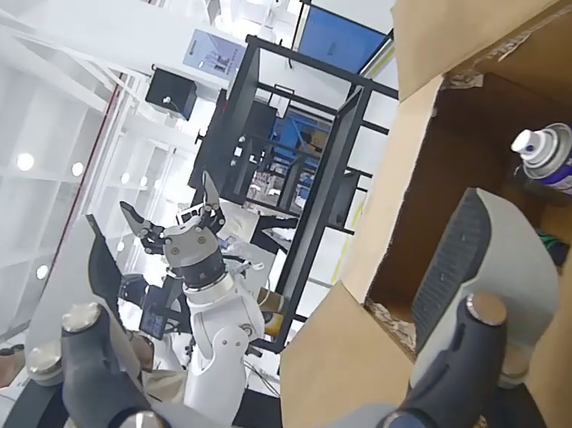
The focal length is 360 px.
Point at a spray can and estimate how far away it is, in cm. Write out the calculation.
Pixel: (553, 150)
Opposite edges: (544, 186), (567, 124)
Apparent span = √((567 - 544)² + (186 - 124)²) = 66 px
True span ≈ 4.6 cm
Distance from the camera = focal length · true span / apparent span = 360 · 4.6 / 66 = 25.1 cm
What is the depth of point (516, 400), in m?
0.078
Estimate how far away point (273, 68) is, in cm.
422.2
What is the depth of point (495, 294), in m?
0.076
